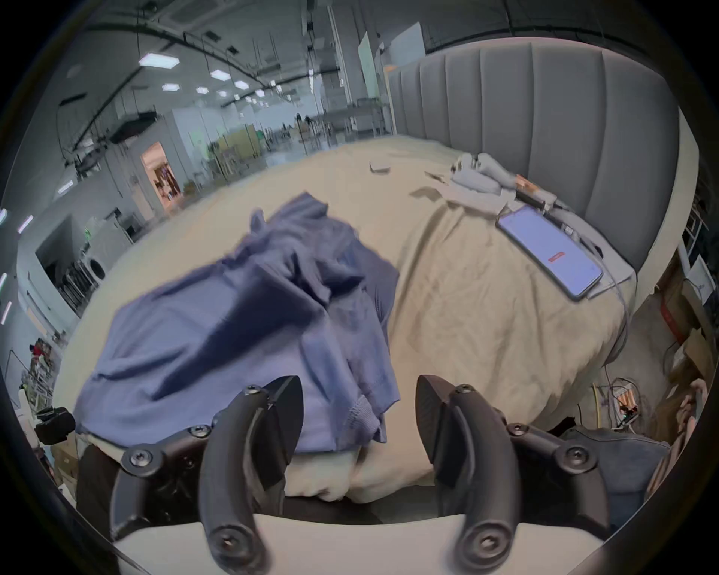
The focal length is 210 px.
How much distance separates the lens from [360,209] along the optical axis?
1.117 feet

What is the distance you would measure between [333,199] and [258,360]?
0.321 m

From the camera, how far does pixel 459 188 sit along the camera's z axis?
1.135 feet

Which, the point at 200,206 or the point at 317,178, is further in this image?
the point at 200,206

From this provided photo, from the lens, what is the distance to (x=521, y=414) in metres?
0.106

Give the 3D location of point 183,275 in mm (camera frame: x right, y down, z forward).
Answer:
(-330, -23, 309)

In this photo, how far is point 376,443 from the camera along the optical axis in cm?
11.9

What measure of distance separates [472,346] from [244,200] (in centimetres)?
66.2

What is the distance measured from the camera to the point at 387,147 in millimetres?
660

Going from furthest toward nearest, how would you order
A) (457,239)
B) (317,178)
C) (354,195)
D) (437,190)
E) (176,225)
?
(176,225) > (317,178) > (354,195) > (437,190) > (457,239)

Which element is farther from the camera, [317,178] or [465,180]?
[317,178]

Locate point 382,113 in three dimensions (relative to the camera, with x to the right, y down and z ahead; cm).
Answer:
(39.8, -310.9, 295.2)

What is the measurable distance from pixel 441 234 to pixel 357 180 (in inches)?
10.99

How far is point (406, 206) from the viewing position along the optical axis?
0.321 metres

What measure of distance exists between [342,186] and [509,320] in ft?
1.346

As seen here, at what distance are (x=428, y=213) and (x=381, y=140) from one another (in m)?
0.742

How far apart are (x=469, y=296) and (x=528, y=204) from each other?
0.253 meters

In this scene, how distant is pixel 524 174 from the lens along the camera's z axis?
341 millimetres

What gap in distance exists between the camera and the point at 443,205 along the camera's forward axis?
30.0 cm

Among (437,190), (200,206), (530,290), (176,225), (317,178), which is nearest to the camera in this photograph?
(530,290)

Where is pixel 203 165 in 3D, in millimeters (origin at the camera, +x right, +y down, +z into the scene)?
(-4560, -3568, 4419)

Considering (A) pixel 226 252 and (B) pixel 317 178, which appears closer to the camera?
(A) pixel 226 252

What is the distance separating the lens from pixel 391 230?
281 millimetres
